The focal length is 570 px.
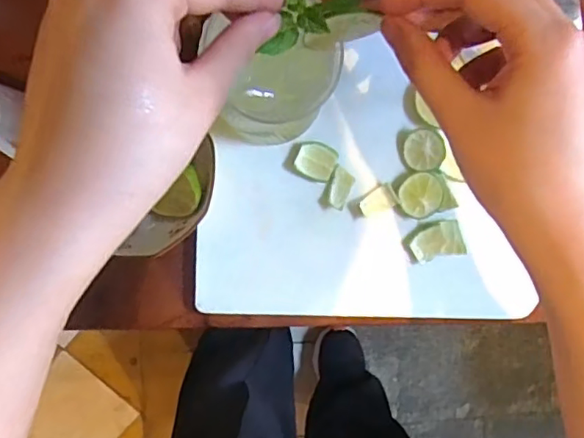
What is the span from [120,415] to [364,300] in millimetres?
927

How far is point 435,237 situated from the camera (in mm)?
432

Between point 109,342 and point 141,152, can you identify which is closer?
point 141,152

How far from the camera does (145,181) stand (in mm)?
192

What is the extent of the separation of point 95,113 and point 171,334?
1.04 meters

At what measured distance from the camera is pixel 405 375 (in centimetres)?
123.5

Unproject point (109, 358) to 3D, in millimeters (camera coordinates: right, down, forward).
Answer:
(-374, 286, 1187)

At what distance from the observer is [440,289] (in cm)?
44.6

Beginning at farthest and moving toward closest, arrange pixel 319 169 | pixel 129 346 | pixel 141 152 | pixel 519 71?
pixel 129 346, pixel 319 169, pixel 519 71, pixel 141 152

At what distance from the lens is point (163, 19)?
18.9cm

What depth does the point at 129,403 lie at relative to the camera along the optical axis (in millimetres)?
1191

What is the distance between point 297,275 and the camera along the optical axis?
17.34 inches

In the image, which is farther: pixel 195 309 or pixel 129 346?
pixel 129 346

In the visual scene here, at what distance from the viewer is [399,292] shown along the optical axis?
44.3 centimetres

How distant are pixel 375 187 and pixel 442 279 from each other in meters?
0.09

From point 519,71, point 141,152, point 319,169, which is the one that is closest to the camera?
point 141,152

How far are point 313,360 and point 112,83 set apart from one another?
104.6cm

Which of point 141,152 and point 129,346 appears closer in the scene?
point 141,152

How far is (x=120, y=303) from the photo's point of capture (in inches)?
16.79

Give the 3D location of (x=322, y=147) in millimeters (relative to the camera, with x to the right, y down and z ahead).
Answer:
(22, -52, 418)

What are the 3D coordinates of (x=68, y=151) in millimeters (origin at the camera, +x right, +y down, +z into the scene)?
(-71, -21, 184)

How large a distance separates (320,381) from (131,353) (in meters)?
0.39

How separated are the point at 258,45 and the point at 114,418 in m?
1.13
